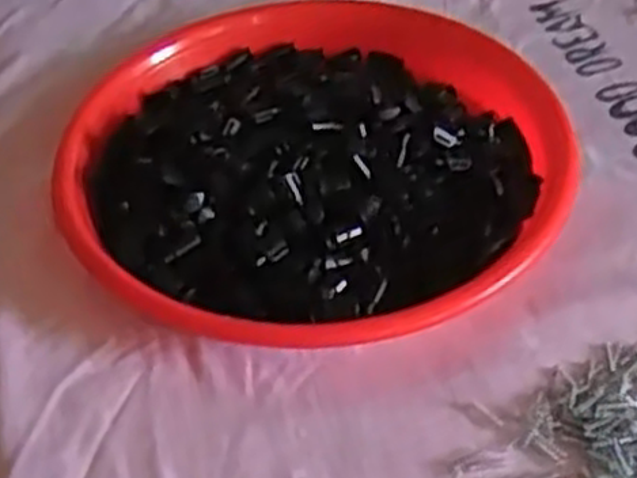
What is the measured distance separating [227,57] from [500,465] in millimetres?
296

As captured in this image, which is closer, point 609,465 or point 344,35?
point 609,465

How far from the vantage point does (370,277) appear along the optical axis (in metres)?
0.427

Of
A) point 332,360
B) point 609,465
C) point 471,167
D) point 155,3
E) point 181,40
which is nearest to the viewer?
point 609,465

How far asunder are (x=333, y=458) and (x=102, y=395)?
0.106m

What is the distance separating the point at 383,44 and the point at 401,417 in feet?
0.827

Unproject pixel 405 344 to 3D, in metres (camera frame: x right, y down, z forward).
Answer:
(0.039, 0.047, 0.427)

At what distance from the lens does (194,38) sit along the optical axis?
1.831 ft

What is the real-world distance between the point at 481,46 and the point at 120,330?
253 millimetres

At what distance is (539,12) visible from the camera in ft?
1.966

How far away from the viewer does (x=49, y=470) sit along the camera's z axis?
0.388 m

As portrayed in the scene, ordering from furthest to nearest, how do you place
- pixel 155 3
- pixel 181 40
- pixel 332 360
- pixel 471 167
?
pixel 155 3
pixel 181 40
pixel 471 167
pixel 332 360

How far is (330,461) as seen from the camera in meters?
0.386

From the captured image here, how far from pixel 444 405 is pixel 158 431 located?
121 mm

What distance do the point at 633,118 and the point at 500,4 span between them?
5.05 inches

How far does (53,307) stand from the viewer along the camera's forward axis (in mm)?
450

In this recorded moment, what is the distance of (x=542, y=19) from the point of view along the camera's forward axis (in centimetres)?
59.6

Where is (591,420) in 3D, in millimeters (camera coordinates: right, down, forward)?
(111, 74, 390)

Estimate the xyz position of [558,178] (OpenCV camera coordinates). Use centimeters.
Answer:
(11.4, -2.9, 45.9)

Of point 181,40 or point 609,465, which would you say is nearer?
point 609,465

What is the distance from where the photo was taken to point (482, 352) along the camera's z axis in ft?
1.385

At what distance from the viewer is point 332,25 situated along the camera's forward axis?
1.869 feet
